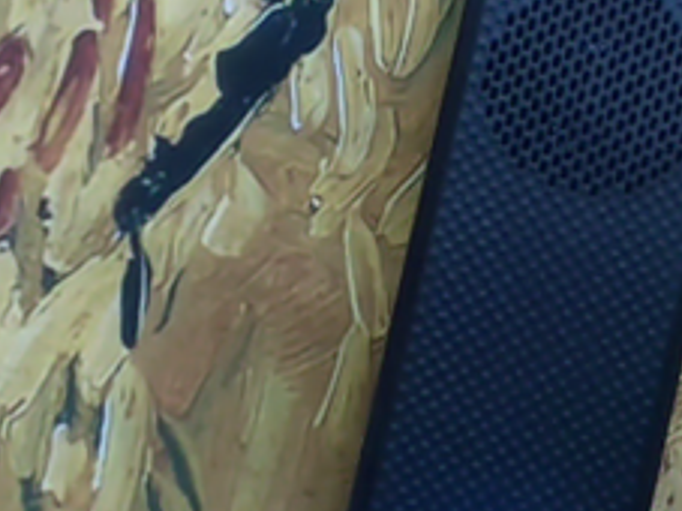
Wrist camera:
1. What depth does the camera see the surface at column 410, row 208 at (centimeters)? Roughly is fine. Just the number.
32
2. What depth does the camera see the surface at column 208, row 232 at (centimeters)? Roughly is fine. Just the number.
32
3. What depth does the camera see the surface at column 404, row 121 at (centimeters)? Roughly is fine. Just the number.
32
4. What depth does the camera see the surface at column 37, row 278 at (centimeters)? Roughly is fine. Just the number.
32
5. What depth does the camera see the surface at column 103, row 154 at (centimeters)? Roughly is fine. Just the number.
32
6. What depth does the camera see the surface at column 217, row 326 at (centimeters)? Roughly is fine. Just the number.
32
